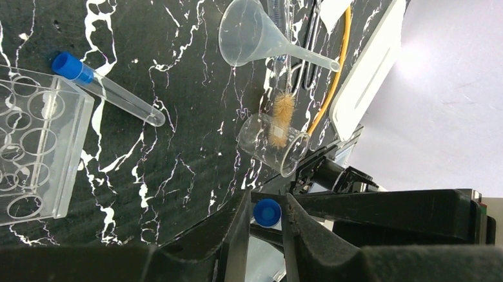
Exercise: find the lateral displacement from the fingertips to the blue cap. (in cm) 0.2 centimetres to the right
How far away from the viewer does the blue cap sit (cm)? 13.4 centimetres
